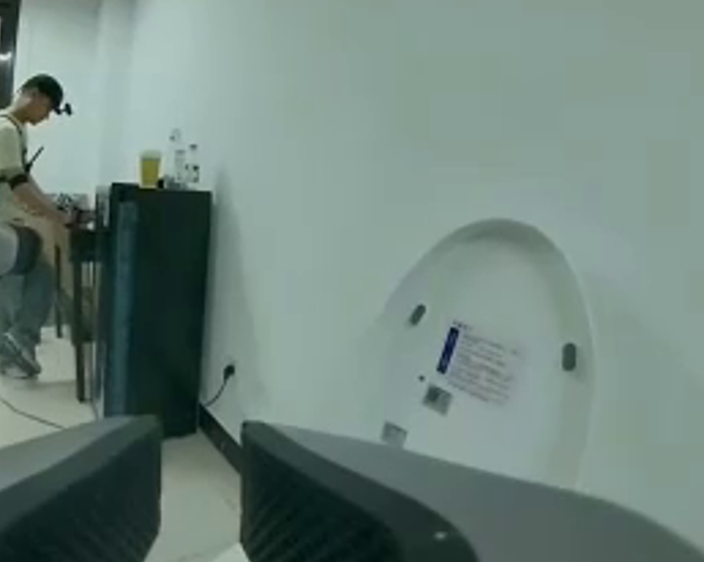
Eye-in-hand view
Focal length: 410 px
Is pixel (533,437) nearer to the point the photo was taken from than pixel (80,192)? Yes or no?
Yes.
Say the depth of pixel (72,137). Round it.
I'd estimate 8 ft.
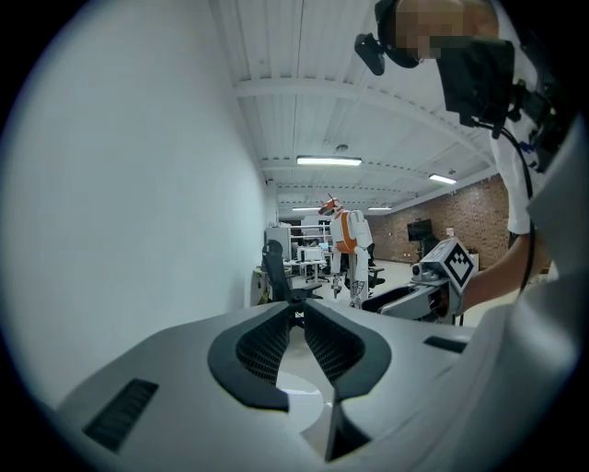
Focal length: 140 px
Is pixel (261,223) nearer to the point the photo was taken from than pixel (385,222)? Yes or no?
Yes.
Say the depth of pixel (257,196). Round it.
I'd estimate 8 ft.
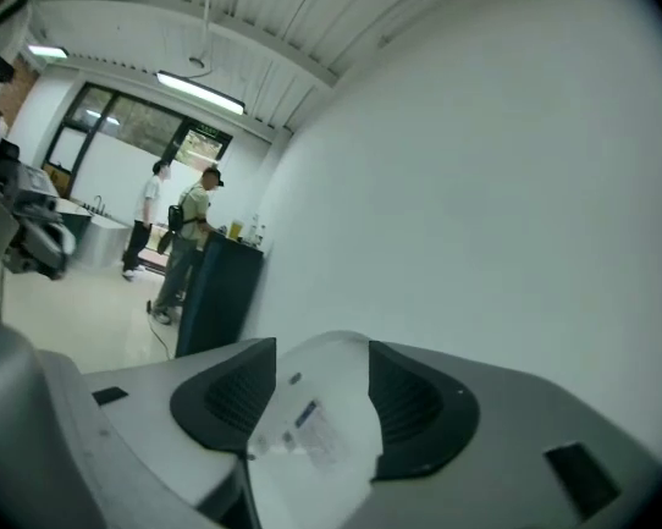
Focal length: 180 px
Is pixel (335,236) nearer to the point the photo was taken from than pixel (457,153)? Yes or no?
No.
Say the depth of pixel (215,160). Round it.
I'd estimate 8 ft.
